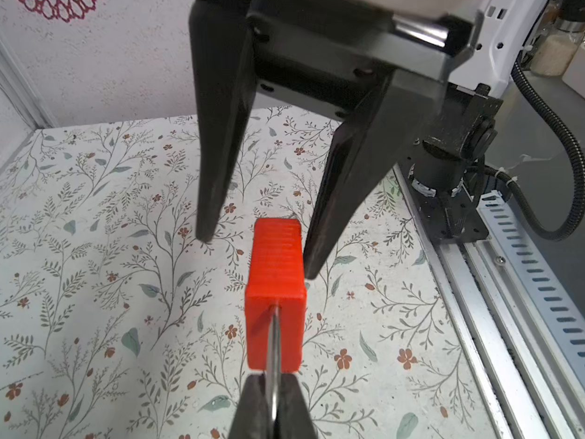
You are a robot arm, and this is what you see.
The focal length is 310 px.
The straight-line distance between the key seen at (275, 313) and the spot at pixel (304, 101) is 0.098 m.
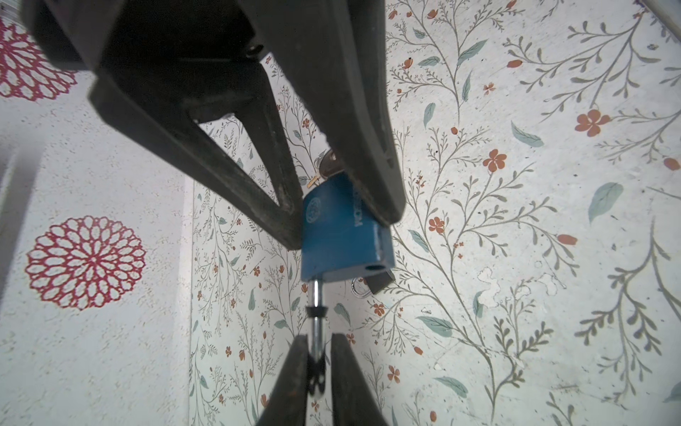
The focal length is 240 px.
The straight-line distance between the spot at pixel (515, 69) and the spot at pixel (385, 167) is 0.250 m.
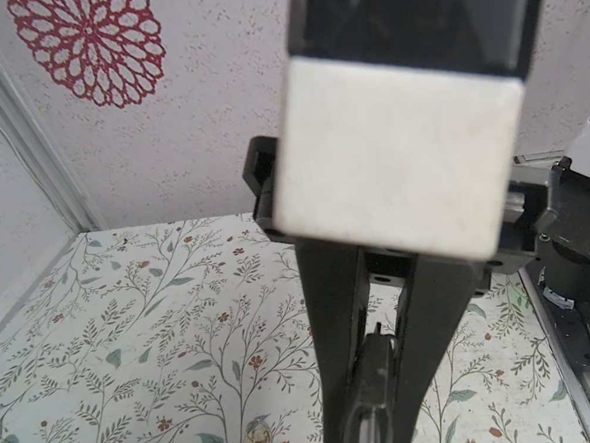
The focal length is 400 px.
The straight-line distance between the floral table seen at (78, 409) and the spot at pixel (226, 81) is 0.472 m.
